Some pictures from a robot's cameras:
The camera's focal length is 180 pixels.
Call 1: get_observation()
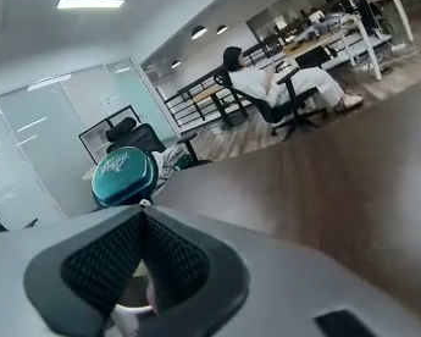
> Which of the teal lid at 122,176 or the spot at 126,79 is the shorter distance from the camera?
The teal lid at 122,176
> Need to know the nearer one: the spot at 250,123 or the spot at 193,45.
The spot at 250,123
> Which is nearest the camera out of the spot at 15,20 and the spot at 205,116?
The spot at 15,20
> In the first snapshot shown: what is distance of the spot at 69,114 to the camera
7.3 feet
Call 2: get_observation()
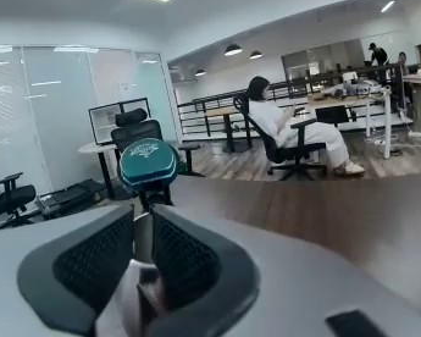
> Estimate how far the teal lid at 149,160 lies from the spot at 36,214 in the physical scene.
8.9 feet
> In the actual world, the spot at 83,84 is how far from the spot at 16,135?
4.4 feet
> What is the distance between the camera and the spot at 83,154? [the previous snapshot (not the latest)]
7.9 feet
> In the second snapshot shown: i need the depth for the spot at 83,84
7.3 feet
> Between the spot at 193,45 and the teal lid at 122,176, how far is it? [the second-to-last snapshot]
18.7 feet
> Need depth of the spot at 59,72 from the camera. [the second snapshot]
6.0 feet
